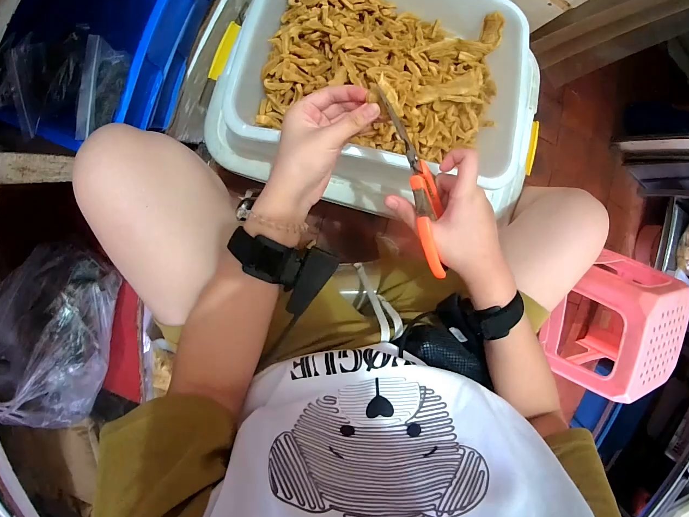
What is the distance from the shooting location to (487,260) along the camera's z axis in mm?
302

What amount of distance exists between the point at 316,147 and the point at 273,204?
0.060 metres

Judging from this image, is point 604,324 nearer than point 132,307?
No

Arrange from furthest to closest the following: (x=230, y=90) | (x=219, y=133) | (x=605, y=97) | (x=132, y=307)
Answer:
(x=605, y=97) → (x=132, y=307) → (x=219, y=133) → (x=230, y=90)

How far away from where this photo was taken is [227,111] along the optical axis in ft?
1.157

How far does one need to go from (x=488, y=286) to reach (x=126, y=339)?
626 mm

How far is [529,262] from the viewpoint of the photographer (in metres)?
0.378

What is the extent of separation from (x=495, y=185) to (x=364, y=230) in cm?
44.8

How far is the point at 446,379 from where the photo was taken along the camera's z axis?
0.916ft

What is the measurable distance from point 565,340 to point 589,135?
72.9cm

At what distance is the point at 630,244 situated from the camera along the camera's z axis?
3.121 ft

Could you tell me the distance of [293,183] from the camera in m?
0.271

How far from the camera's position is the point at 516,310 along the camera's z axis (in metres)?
0.305

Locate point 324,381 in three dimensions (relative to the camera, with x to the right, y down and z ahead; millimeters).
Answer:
(-19, 117, 302)

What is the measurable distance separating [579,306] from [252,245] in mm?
1147

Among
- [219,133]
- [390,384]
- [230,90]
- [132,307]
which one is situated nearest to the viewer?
[390,384]

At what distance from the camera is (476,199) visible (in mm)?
297

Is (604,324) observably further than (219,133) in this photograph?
Yes

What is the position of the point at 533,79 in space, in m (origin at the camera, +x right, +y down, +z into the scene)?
(0.355, -0.338, 0.491)

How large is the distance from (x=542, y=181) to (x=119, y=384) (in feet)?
4.061

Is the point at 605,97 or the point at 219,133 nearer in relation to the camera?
the point at 219,133

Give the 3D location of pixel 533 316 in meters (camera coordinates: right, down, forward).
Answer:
(0.250, 0.080, 0.389)

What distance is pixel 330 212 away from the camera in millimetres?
814
